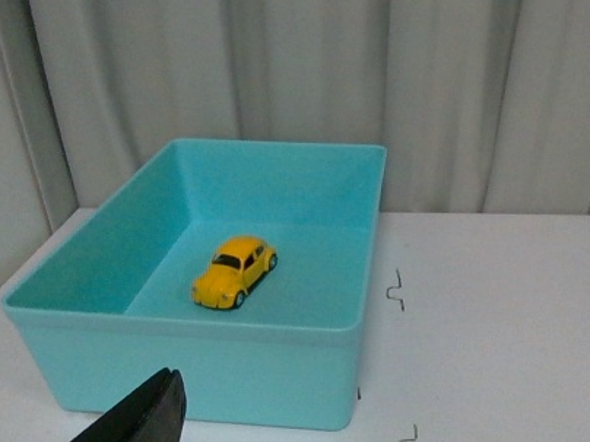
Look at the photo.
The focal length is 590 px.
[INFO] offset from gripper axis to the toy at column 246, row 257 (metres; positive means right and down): (-0.108, 0.198)
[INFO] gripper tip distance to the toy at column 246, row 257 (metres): 0.436
